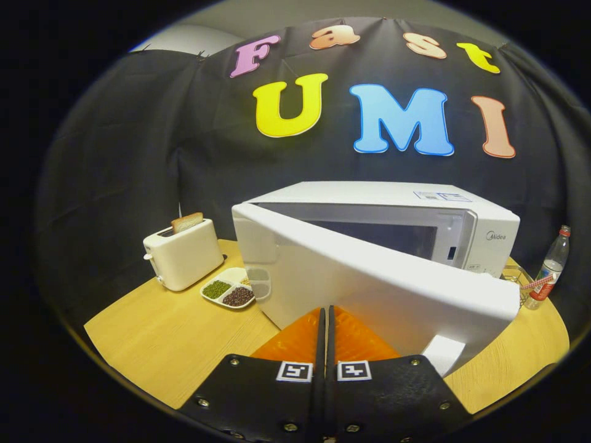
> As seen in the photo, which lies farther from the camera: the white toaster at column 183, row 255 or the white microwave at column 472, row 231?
the white toaster
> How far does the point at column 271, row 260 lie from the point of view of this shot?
~21.4 centimetres
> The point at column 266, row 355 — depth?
~7.9 centimetres
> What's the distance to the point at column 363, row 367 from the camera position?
~5.9 centimetres
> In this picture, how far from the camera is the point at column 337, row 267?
~12.9 centimetres
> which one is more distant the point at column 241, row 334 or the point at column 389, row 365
the point at column 241, row 334
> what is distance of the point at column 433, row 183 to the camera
~51.9 centimetres
